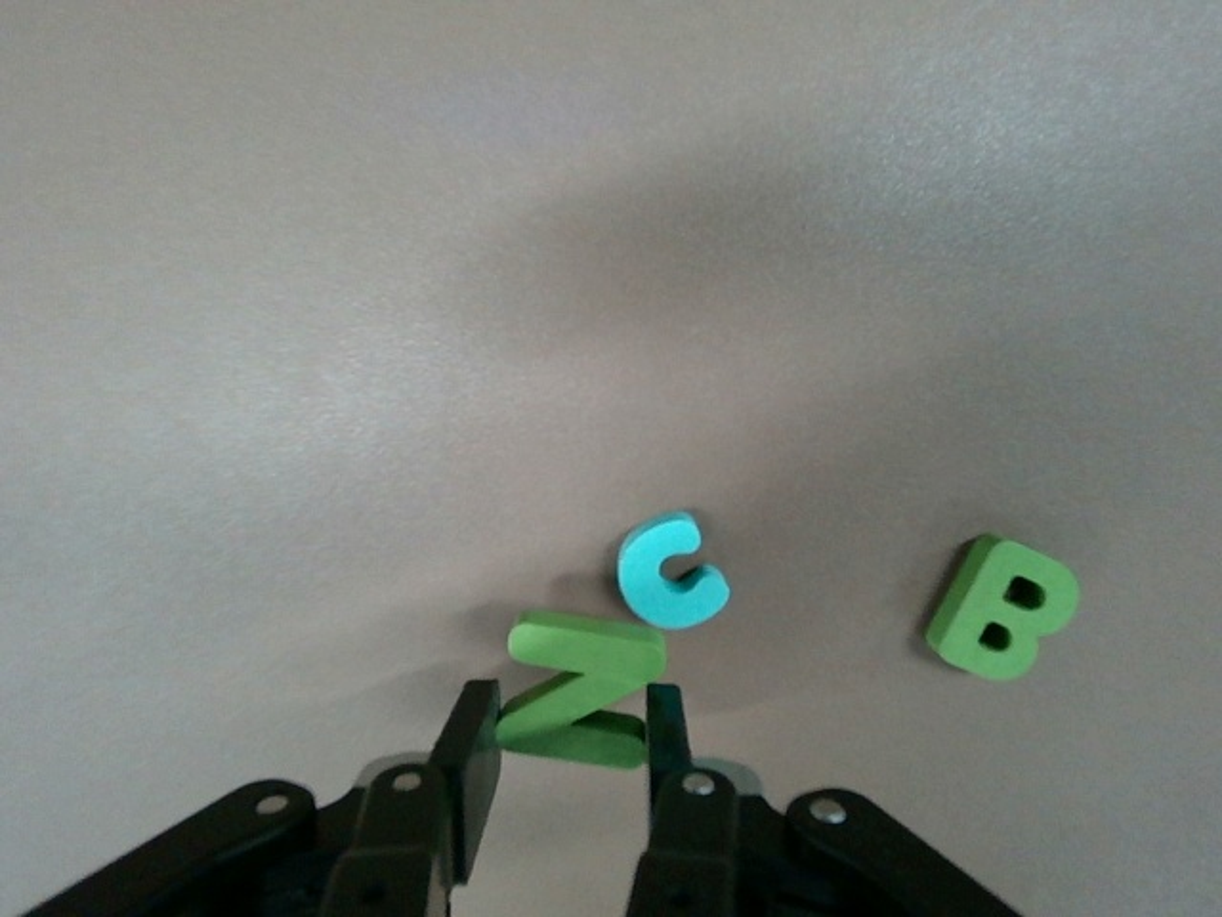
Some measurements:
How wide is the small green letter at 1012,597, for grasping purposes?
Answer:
Something like 2.4 centimetres.
